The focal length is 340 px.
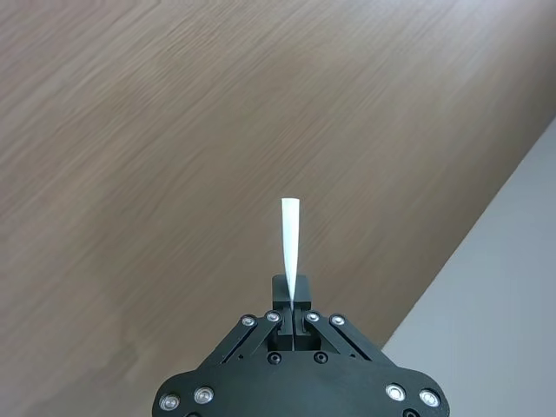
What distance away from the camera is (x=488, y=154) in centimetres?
65.9

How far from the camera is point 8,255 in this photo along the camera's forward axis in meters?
0.23

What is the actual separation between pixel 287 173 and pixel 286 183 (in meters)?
0.01

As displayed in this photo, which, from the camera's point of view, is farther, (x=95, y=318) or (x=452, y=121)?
(x=452, y=121)

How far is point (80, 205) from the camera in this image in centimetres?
24.2

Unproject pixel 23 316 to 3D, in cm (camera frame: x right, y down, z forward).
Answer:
(-18.6, 7.6, 24.7)

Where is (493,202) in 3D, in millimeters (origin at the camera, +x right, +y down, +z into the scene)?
(475, -22, 751)

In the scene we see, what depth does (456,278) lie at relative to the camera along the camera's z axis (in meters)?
0.71

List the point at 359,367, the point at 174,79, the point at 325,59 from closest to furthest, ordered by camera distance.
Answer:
the point at 359,367, the point at 174,79, the point at 325,59

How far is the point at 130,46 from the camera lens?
0.23 metres

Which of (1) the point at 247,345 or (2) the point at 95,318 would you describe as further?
(2) the point at 95,318

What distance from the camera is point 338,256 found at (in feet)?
1.56

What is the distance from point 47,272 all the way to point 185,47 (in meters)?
0.19

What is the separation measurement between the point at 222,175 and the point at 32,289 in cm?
16.7

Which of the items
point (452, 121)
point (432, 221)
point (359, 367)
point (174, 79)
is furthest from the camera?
point (432, 221)

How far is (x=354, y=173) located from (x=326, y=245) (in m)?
0.10

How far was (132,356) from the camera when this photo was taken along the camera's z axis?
32.2 centimetres

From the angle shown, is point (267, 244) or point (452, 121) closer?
point (267, 244)

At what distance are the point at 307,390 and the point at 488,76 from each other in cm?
60.8

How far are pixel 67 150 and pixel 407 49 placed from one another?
37.0 centimetres

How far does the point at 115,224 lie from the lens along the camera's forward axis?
26.3 centimetres

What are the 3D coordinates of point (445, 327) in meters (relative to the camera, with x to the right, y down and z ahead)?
(0.329, 0.226, 0.671)

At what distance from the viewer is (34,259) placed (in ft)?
0.78
